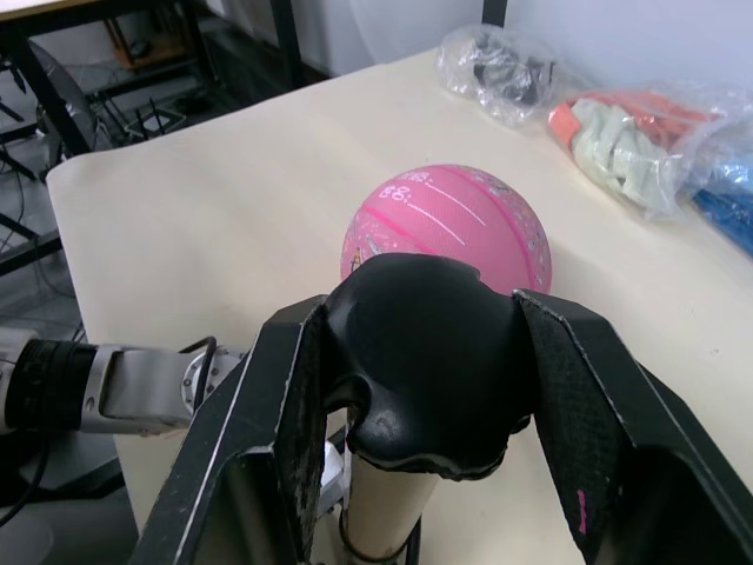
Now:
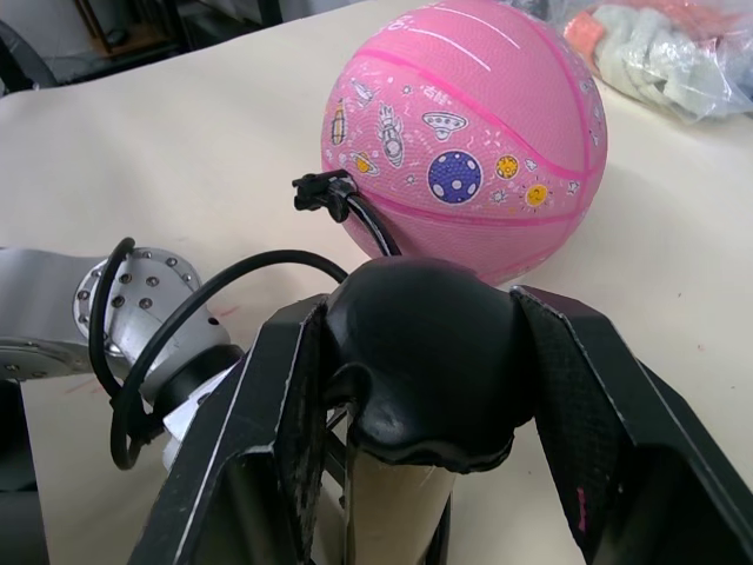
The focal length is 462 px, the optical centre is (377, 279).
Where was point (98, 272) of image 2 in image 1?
[195, 365]
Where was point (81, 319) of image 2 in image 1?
[187, 400]
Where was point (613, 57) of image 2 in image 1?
[585, 150]
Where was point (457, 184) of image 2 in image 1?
hidden
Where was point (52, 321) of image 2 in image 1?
[168, 401]
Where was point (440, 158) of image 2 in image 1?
hidden
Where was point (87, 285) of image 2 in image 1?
[189, 375]
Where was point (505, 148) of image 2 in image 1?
hidden
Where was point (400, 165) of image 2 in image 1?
hidden
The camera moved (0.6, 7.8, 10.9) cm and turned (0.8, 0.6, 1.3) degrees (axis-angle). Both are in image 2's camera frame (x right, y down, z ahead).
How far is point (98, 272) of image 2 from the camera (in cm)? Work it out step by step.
In image 1: (195, 365)
Lens distortion: small
With the camera's turn undone = (195, 365) rotated by (-0.8, -0.6, -1.3) degrees = (191, 376)
Disparity in y = 376 - 272 = 104 px
Pixels from centre = 376 - 279 = 97 px
Depth = (focal length * move down - pixels from centre * move ahead) / disparity = (462 * 7.8 - 97 * 10.9) / 104 = (3603.6 - 1057.3) / 104 = 2546.3 / 104 = 24.5 cm
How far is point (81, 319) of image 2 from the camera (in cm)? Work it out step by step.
In image 1: (187, 400)
Lens distortion: small
With the camera's turn undone = (187, 400) rotated by (-0.8, -0.6, -1.3) degrees = (183, 412)
Disparity in x = 183 - 81 = 102 px
Pixels from centre = 183 - 377 = -194 px
Depth = (focal length * move right - pixels from centre * move ahead) / disparity = (462 * 0.6 - (-194) * 10.9) / 102 = (277.2 - (-2114.6)) / 102 = 2391.8 / 102 = 23.4 cm
